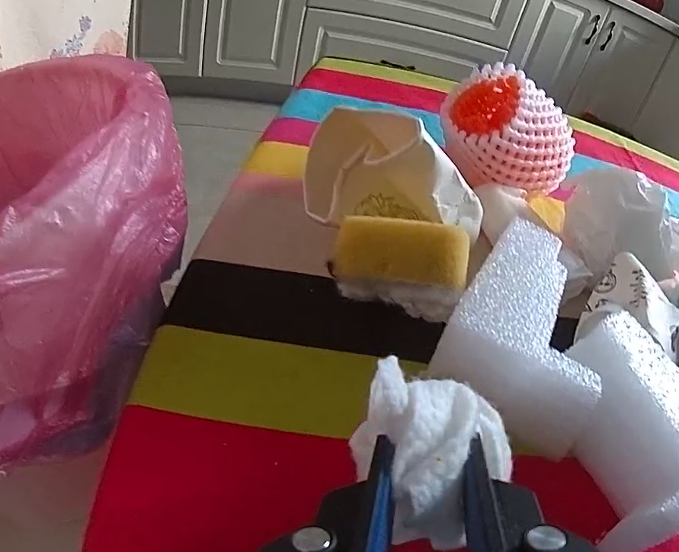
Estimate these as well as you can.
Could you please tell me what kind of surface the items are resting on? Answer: They are resting on a surface covered with a colourful striped cloth.
Is the crumpled white tissue @ (432, 444) less than 0.057 meters from the camera? Answer: no
How far does the camera sit from the surface at (395, 362)? Give it in m. Answer: The camera is 0.120 meters from the surface at (395, 362).
camera to the yellow sponge @ (401, 252) distance pls
Give it in m. Answer: The depth is 0.176 meters.
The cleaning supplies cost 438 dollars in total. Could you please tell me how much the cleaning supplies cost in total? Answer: 438 dollars
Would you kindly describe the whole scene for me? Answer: A gripper is holding a crumpled white item above a striped, multicoloured cloth strewn with foam pieces, crumpled paper and a yellow sponge. A bin with a translucent pink liner stands to the left. Grey cabinets with panelled doors can be seen in the background.
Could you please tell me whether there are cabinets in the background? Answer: Yes, there are grey cabinets in the background.
